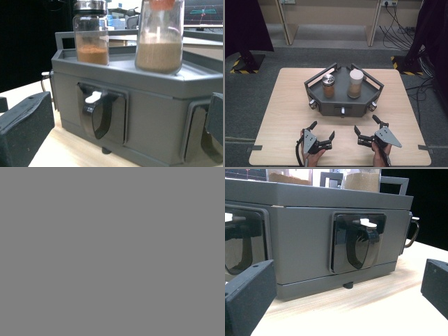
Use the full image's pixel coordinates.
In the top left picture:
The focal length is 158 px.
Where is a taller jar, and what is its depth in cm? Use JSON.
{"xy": [160, 34], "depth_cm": 20.0}
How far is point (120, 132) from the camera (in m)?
0.215
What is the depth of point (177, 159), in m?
0.185
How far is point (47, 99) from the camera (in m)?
0.092
